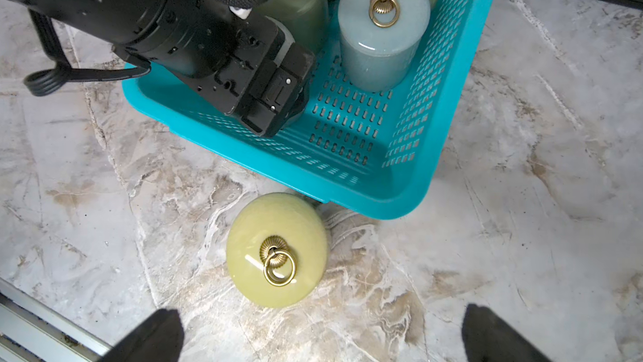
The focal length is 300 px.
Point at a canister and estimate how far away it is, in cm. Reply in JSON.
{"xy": [385, 9], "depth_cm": 25.2}
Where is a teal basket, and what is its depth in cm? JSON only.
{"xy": [358, 152], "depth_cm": 32.7}
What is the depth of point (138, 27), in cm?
14.8
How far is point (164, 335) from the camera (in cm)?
8.8
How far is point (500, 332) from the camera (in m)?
0.079
